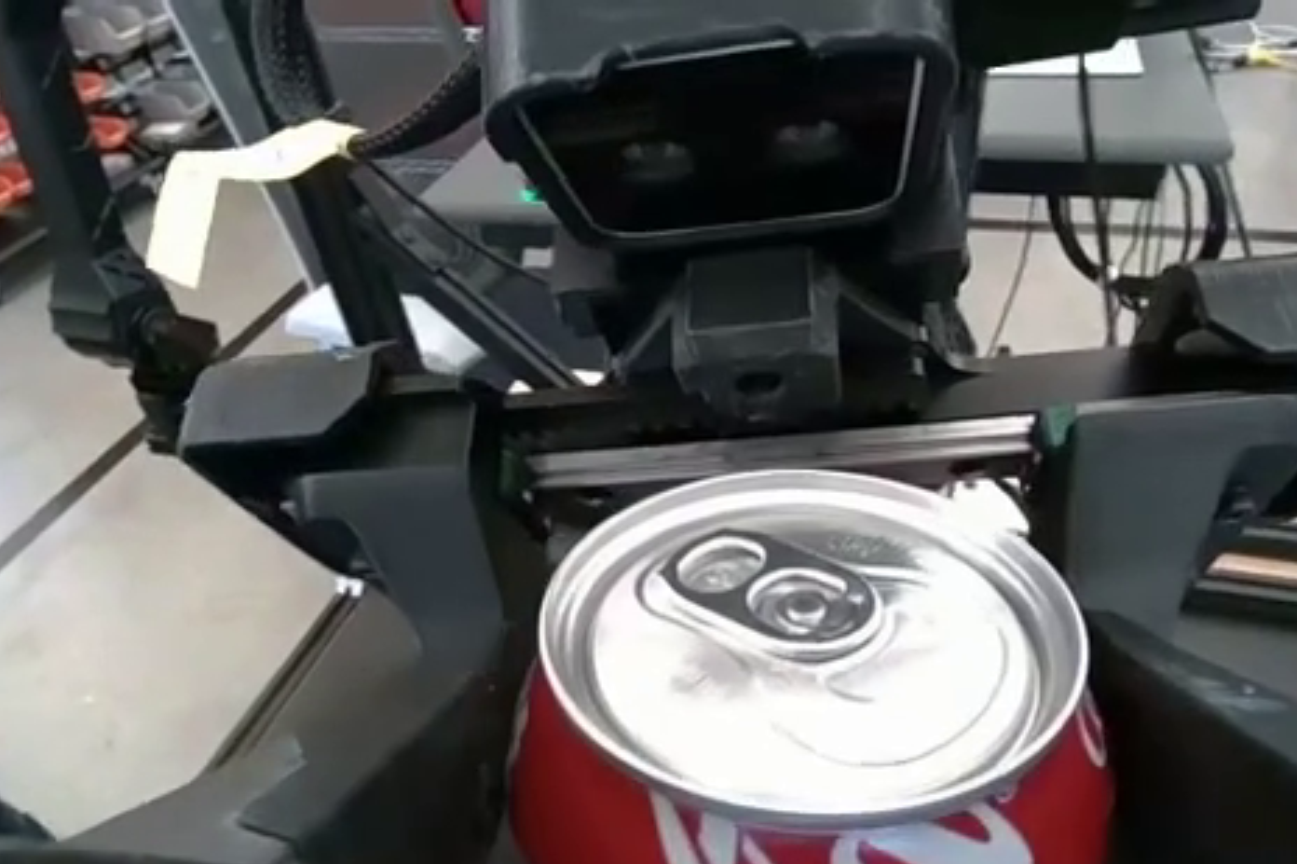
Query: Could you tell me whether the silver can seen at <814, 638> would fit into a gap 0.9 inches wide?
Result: No
